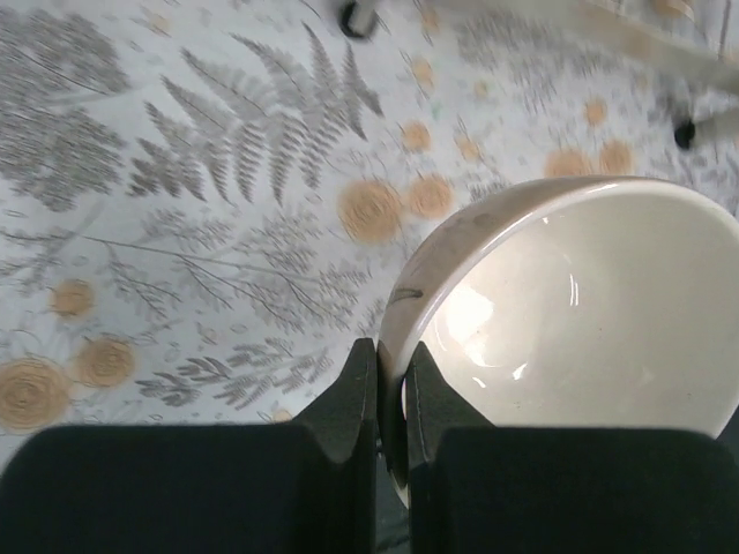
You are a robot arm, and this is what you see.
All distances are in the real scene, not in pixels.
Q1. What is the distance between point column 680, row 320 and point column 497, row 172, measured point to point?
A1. Close to 7.7 in.

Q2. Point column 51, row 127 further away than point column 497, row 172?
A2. nope

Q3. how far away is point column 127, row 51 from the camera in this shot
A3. It's about 11.2 in away.

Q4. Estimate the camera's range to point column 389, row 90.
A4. Roughly 12.4 in.

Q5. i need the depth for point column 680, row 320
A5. Around 6.1 in.

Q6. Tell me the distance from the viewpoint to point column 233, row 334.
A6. 11.7 in.

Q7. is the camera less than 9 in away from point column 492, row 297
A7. yep

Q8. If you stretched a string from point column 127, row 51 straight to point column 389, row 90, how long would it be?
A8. Approximately 5.9 in.

